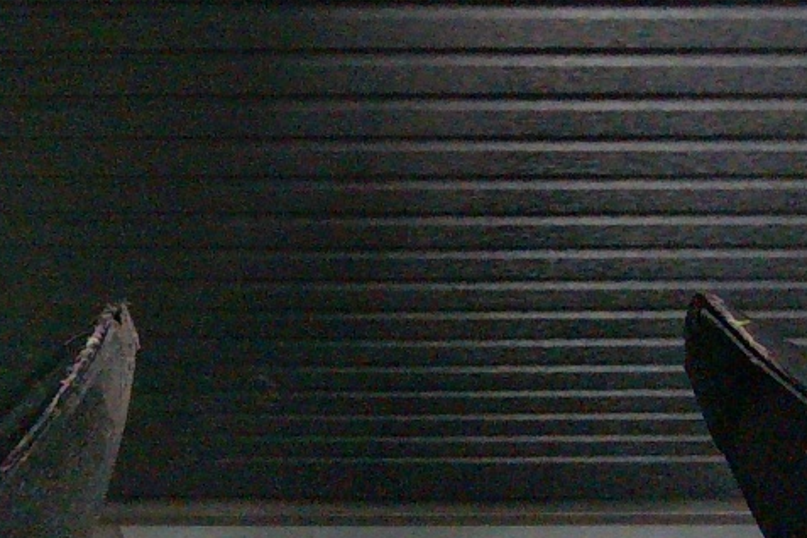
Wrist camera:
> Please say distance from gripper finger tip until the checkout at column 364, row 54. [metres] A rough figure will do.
0.23
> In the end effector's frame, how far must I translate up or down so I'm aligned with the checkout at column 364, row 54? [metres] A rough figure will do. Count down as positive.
0.05
